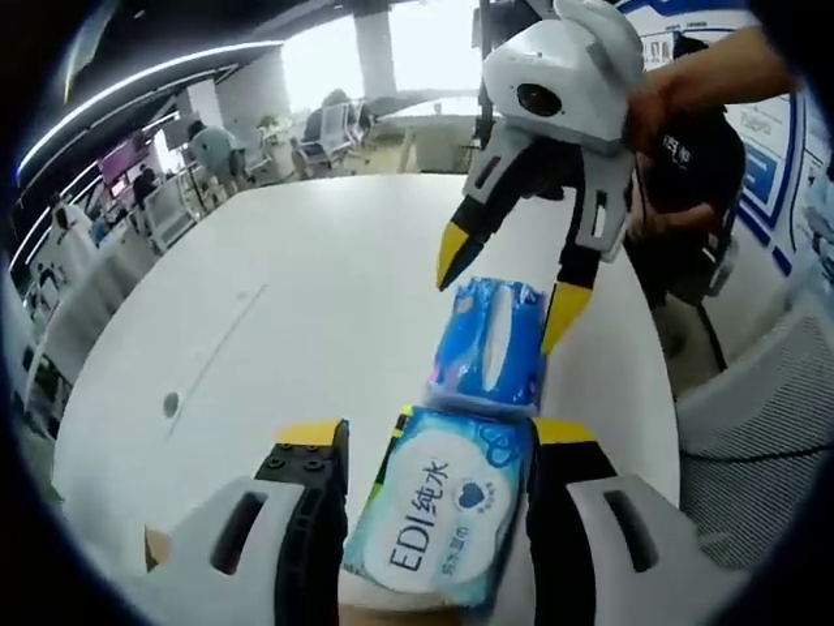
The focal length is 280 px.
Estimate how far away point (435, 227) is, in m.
0.452
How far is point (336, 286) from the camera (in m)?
0.367
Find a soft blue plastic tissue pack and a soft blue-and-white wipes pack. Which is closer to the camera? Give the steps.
Soft blue plastic tissue pack: at (488, 371), depth ≈ 19.6 cm
Soft blue-and-white wipes pack: at (433, 527), depth ≈ 11.5 cm
Compare the depths: 11.5 < 19.6
Closer: soft blue-and-white wipes pack
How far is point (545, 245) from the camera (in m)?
0.397
